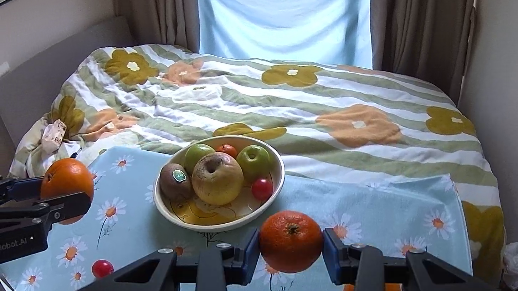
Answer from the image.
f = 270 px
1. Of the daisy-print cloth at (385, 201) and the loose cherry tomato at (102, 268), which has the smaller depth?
the loose cherry tomato
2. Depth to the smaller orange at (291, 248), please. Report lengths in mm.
roughly 124 millimeters
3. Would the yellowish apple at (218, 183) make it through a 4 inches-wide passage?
yes
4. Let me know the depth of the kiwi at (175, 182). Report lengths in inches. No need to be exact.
roughly 14 inches
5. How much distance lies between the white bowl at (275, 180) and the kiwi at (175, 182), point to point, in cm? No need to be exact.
roughly 14 centimeters
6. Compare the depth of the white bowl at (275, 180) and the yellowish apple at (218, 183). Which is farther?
the white bowl
